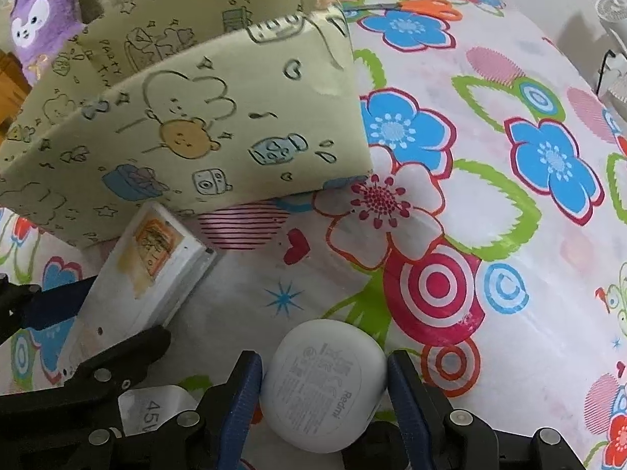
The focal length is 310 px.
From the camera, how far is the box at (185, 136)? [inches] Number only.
4
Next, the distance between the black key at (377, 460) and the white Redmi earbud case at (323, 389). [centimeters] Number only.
5
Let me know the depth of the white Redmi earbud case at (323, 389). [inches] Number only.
4
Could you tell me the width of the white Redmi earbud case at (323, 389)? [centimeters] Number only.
4
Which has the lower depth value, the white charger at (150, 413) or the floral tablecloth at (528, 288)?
white charger
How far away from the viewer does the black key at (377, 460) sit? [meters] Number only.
0.12
